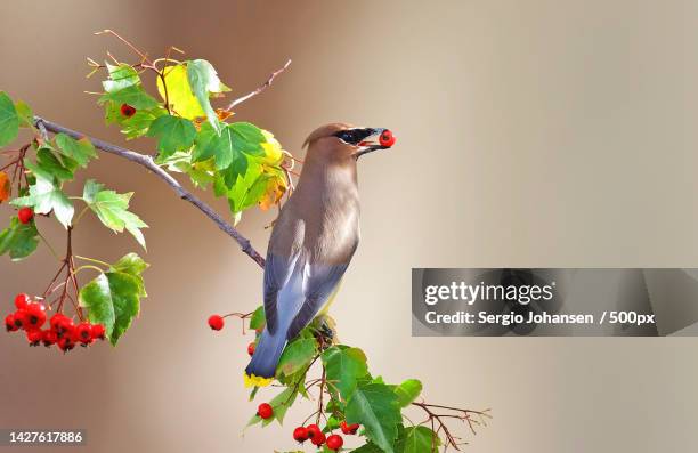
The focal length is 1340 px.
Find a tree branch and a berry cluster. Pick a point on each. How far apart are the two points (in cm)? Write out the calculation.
Tree branch: at (162, 176), depth ≈ 75.5 cm
Berry cluster: at (56, 328), depth ≈ 71.4 cm
Offset in the image plane ≈ 9.6 cm
Depth offset = 75.5 - 71.4 = 4.1 cm
Total distance = √(offset in the image plane² + depth offset²) = √(9.6² + 4.1²) = 10.4 cm
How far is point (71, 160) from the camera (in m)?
0.70
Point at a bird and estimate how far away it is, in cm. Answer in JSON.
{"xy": [313, 240], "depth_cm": 77.1}
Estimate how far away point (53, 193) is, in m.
0.69
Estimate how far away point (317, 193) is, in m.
0.79
